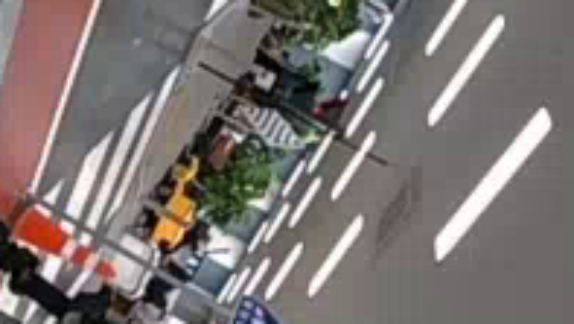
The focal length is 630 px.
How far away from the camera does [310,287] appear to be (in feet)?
24.736

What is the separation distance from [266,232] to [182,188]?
5.528 feet

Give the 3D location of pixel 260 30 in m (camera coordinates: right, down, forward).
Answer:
(-0.365, -1.781, 8.555)

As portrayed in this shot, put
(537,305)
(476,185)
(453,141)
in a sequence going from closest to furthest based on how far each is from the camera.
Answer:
(537,305) < (476,185) < (453,141)

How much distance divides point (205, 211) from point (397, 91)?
3.056 metres

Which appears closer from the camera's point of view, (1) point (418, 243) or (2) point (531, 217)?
(2) point (531, 217)

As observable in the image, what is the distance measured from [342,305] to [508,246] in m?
2.619

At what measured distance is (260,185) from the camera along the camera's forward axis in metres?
8.979

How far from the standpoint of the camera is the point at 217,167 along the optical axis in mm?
8802

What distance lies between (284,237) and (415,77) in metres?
2.864

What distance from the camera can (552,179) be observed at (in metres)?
3.796

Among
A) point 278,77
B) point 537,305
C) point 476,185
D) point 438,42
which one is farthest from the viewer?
point 278,77

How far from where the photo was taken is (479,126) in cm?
526.4

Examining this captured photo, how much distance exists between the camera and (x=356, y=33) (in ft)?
29.395

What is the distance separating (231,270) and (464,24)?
4707mm

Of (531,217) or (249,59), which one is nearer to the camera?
(531,217)

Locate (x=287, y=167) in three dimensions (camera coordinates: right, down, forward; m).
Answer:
(-0.035, 0.073, 9.173)

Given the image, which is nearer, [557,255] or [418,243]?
[557,255]

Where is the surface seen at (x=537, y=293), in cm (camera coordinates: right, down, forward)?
(116.2, 61.5, 337.7)

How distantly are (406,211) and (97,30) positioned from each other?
10.928 ft

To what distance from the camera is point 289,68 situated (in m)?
8.705

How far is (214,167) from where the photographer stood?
28.864ft

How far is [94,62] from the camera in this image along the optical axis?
12.551ft
